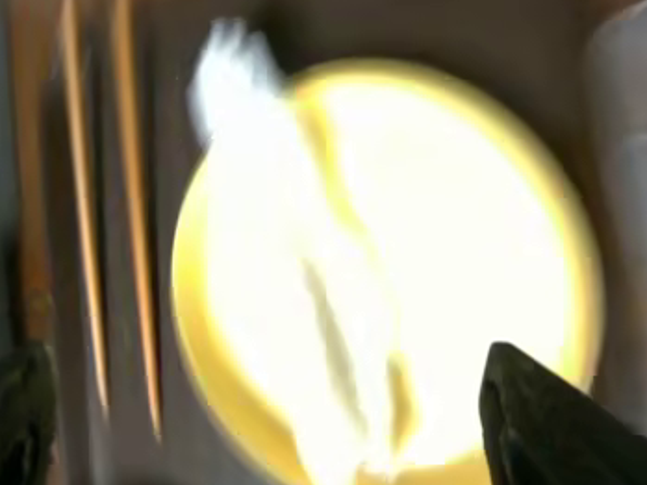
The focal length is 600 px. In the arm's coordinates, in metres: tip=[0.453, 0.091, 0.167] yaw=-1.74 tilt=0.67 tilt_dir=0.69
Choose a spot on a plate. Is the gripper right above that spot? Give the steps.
Plate: pixel (471, 250)
Going straight down, the gripper lands at: (481, 259)
Error right in the image ≈ -0.003 m
Error up in the image ≈ 0.002 m
Image right, in the arm's axes = (cos(yaw), sin(yaw)) = (cos(-1.74), sin(-1.74)) = (-0.168, -0.986)
Image up, in the arm's axes = (-sin(yaw), cos(yaw)) = (0.986, -0.168)
Move = error right × image right + error up × image up = -0.003 × (-0.168, -0.986) + 0.002 × (0.986, -0.168) = (0.002, 0.003) m
Target = tip + move = (0.453, 0.091) + (0.002, 0.003) = (0.455, 0.094) m
Length of the move = √(0.002² + 0.003²) = 0.004 m
Lined up (within 0.02 m)? 0.004 < 0.02, so yes
